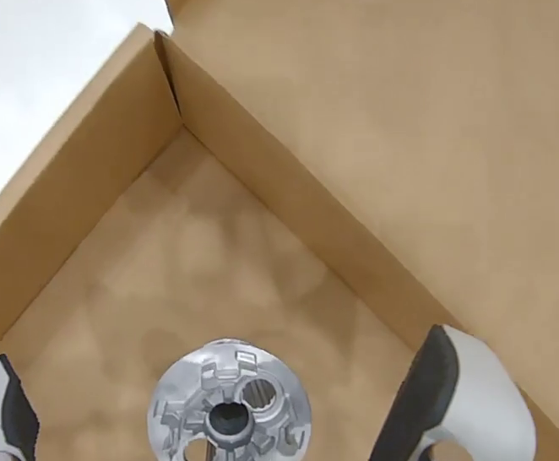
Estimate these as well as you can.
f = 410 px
Tell me how far into the scene the surface at 139,211 sits, measured from the camera. Say it as you would aloud.
Nineteen centimetres.
Ranking the surface at 15,119 and the surface at 498,211 by distance from the camera, which comes out farther?
The surface at 15,119.
Compare the depth of the surface at 544,83 and the surface at 146,207. Which is farther?
The surface at 146,207.
I'd like the distance from the camera to the surface at 474,73. Say it as you would aloud.
Thirteen centimetres.
The surface at 474,73 to the surface at 498,211, how far? Say it as you would aloud.
Four centimetres.
